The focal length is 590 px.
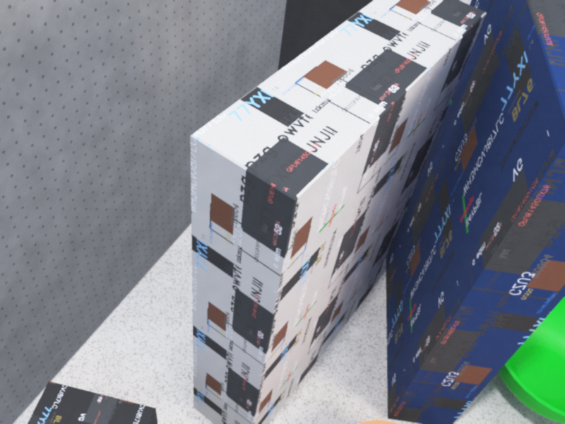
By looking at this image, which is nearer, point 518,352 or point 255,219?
point 255,219

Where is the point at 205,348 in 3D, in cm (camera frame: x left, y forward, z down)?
(4.8, 36.7, 8.5)

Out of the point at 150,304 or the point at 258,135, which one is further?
the point at 150,304

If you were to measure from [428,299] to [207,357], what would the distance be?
15.3cm

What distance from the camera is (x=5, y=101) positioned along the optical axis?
2.160 feet

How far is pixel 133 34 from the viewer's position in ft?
2.678

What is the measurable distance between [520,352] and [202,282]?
1.080 ft

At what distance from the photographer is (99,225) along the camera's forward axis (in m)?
0.959

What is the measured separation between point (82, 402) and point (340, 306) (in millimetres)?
189

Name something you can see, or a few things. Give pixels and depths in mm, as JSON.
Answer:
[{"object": "box", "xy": [311, 196], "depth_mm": 238}]

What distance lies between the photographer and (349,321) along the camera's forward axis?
517mm

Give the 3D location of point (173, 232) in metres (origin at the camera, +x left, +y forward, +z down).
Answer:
(0.230, 1.243, 0.042)

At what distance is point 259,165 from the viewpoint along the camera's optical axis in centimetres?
23.2

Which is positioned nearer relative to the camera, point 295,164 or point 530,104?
point 295,164

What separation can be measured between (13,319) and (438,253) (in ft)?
2.272

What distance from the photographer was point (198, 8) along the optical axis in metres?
0.939

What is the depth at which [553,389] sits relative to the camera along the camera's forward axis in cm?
49.2

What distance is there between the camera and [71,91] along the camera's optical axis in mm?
752
